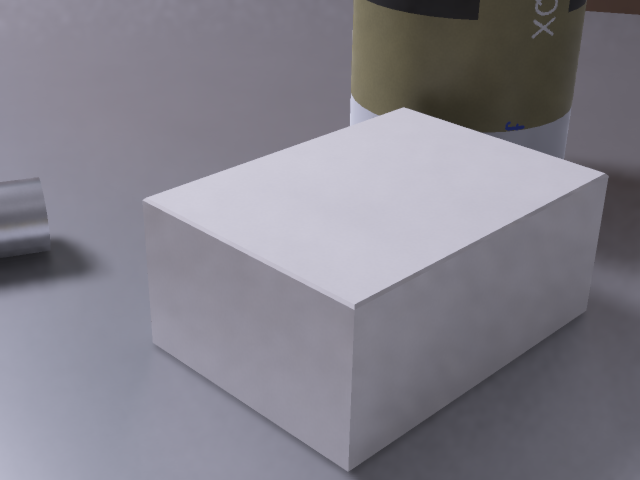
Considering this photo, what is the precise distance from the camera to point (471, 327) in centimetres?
27.0

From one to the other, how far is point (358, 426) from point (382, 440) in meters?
0.014

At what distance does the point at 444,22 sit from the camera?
339mm

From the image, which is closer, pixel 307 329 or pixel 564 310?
pixel 307 329

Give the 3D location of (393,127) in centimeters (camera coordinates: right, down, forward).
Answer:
(2.5, -3.8, 33.1)

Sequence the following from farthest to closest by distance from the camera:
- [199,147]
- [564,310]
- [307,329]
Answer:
[199,147]
[564,310]
[307,329]

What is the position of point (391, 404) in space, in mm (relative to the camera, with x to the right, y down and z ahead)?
(18, 43, 253)

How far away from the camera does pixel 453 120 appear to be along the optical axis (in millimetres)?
354

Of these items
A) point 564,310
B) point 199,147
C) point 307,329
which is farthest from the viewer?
point 199,147

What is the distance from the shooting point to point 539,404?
27.7 cm

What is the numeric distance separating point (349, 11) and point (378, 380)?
0.464m

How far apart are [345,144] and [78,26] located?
361mm

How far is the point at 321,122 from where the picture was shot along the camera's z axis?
1.561 ft

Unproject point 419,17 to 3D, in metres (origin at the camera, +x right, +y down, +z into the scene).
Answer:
(0.035, -0.078, 0.342)

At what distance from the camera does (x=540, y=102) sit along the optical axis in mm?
358

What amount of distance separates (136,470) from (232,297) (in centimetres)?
5.1

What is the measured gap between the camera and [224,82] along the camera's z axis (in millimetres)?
528

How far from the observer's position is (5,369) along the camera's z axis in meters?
0.288

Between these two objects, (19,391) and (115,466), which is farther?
(19,391)

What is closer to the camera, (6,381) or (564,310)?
(6,381)

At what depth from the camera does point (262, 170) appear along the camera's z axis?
0.973ft

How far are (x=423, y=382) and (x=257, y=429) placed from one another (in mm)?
47

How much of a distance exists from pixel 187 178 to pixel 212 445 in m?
0.176
